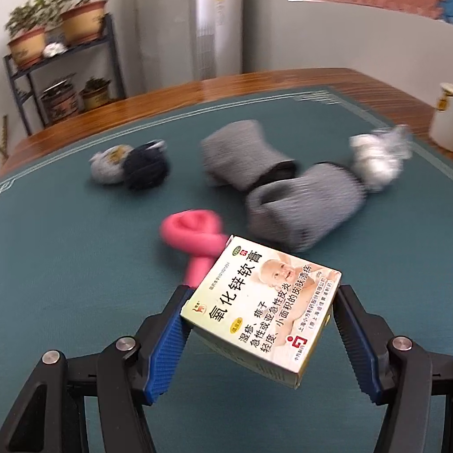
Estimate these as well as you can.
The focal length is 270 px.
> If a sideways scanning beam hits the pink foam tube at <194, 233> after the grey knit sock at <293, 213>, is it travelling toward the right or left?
left
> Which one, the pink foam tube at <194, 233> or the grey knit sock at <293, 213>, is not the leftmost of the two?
the grey knit sock
